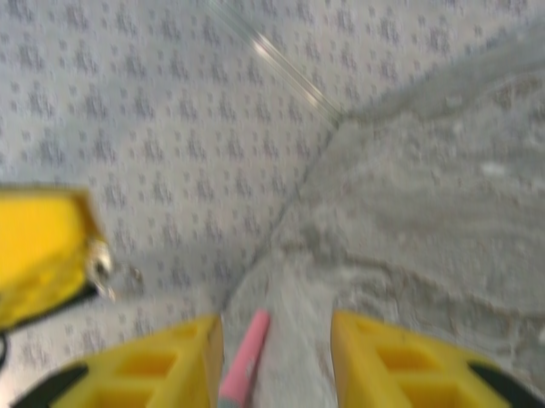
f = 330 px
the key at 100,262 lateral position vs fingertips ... left 7.0 cm
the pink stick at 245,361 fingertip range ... 37.4 cm
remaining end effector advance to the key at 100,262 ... 4.1 cm
